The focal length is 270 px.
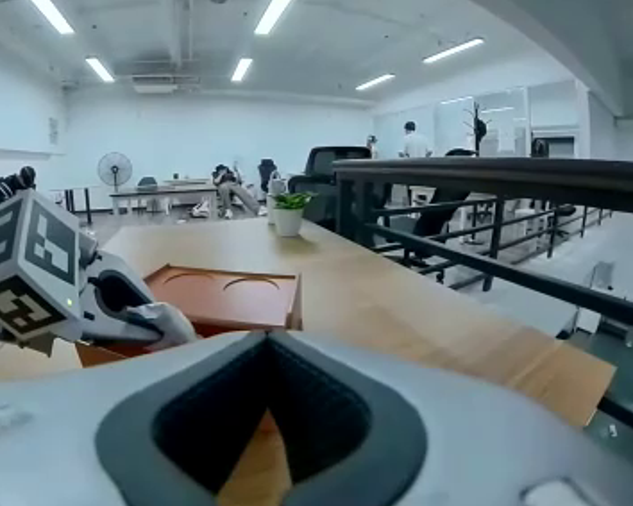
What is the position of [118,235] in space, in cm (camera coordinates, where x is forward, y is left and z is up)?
(89.4, 77.2, 4.3)

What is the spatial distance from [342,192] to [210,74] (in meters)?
5.593

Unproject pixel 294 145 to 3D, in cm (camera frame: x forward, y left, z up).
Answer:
(593.7, 47.7, 248.4)

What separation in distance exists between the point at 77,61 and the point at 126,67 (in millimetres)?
1038

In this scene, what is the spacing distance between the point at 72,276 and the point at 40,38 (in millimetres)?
5563

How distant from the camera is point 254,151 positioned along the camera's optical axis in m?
5.643

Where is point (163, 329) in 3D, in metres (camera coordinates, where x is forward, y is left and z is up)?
(0.255, 0.155, -0.086)

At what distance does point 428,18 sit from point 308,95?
10.038 ft

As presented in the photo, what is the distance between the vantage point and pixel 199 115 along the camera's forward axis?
496.9 cm

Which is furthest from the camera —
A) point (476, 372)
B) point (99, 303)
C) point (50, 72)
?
point (50, 72)

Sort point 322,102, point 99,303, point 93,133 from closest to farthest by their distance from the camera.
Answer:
point 99,303 < point 93,133 < point 322,102

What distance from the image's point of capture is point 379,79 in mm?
5464

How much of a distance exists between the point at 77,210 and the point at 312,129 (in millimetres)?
5681

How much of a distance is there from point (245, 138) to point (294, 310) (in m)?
5.961

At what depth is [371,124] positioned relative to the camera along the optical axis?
6.376 meters

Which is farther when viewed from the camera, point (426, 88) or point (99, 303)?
point (426, 88)

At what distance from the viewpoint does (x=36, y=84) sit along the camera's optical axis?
2.658 m

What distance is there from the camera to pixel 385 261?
0.730 metres

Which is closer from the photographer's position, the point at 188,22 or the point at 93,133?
the point at 188,22

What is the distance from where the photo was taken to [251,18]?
11.089 ft

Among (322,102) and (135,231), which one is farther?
(322,102)

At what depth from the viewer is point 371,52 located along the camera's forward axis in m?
4.944

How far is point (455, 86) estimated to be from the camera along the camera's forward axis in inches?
188.56
